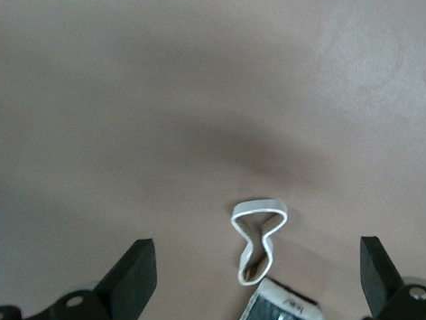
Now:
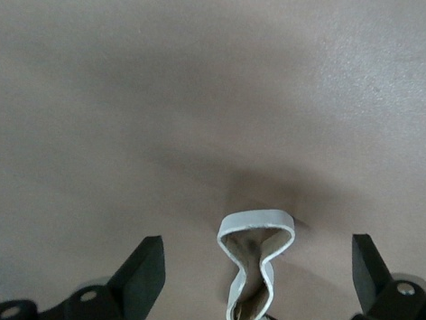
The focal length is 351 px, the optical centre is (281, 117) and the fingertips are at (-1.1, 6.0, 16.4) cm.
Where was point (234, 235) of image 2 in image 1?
[243, 217]
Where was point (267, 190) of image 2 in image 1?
[266, 177]
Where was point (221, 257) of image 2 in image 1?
[234, 233]
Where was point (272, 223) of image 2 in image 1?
[270, 209]
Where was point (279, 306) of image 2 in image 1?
[276, 268]
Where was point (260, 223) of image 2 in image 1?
[261, 209]
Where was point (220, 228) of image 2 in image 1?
[233, 212]
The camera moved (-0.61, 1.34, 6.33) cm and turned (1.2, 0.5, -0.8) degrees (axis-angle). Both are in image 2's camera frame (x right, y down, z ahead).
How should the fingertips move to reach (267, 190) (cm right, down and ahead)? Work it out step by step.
Match in image 1: (266, 177)
Lens distortion: small
Without the rotation = (266, 177) rotated by (-1.2, -0.5, 0.8) degrees = (262, 184)
Shift in y = 184 - 190 = -6 px, too small to triangulate
Depth by eye ≈ 17.6 cm
Right of the camera = (x - centre x) * depth / focal length = (267 - 281) * 17.6 / 351 = -0.7 cm
Down from the camera = (y - centre y) * depth / focal length = (190 - 117) * 17.6 / 351 = 3.7 cm
Offset = (right, down, depth) - fingertips = (-0.7, 3.7, 17.6) - (-1.1, 6.0, 16.4) = (0.4, -2.3, 1.2) cm
Between the fingers? no
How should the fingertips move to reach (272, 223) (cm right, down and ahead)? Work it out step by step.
Match in image 1: (270, 209)
Lens distortion: small
Without the rotation = (270, 209) rotated by (-1.2, -0.5, 0.8) degrees = (266, 217)
Shift in x = 266 - 272 = -6 px, too small to triangulate
Depth by eye ≈ 16.6 cm
Right of the camera = (x - centre x) * depth / focal length = (272 - 281) * 16.6 / 351 = -0.4 cm
Down from the camera = (y - centre y) * depth / focal length = (223 - 117) * 16.6 / 351 = 5.0 cm
Offset = (right, down, depth) - fingertips = (-0.4, 5.0, 16.6) - (-1.1, 6.0, 16.4) = (0.7, -1.0, 0.2) cm
Between the fingers? yes
